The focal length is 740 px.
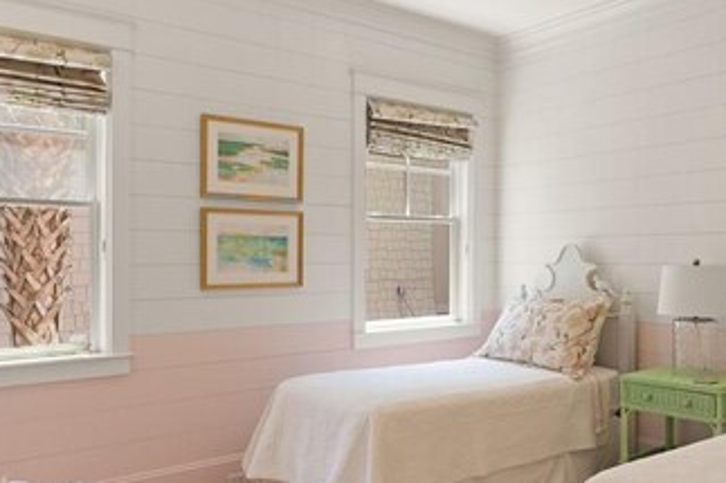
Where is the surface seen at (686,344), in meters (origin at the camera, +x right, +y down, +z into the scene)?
(1.71, 0.55, 3.65)

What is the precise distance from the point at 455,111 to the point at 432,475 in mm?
2494

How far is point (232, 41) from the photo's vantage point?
13.1 feet

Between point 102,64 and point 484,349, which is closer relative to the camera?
point 102,64

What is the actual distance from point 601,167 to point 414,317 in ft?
5.00

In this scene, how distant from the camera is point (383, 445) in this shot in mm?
3055

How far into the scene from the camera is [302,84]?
4.22 meters

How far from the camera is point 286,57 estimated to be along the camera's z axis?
4169mm

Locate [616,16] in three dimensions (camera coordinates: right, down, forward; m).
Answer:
(1.50, -1.33, 4.17)

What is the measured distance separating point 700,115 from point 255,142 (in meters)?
2.36

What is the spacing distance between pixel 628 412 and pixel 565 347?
0.48 metres

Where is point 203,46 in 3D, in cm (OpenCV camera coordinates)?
(-77, -98, 392)

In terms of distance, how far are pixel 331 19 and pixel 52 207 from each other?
5.87 feet

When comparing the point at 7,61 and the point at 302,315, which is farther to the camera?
the point at 302,315

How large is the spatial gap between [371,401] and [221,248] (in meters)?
1.23

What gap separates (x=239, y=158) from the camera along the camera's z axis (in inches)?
157

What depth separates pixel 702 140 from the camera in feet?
12.1

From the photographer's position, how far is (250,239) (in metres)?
4.02

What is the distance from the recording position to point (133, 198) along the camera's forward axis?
3711 millimetres

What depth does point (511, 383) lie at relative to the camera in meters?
3.56

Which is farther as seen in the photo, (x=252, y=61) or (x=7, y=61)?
(x=252, y=61)
